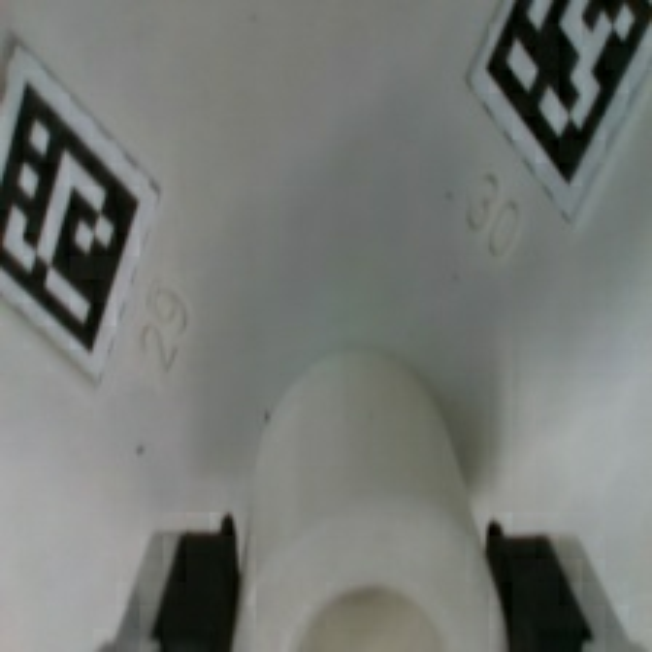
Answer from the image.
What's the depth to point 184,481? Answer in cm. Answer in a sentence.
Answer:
From where the picture was taken, point 184,481 is about 10.3 cm away.
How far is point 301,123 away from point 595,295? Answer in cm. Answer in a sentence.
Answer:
The vector from point 301,123 to point 595,295 has a length of 8.5 cm.
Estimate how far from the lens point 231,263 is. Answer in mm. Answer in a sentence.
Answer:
From where the picture was taken, point 231,263 is about 93 mm away.
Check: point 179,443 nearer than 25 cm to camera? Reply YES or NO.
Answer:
YES
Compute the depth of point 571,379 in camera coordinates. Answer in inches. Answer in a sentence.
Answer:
Along the camera's viewing axis, point 571,379 is 5.0 in out.
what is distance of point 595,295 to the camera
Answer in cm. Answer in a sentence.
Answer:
The range from the camera to point 595,295 is 12.3 cm.
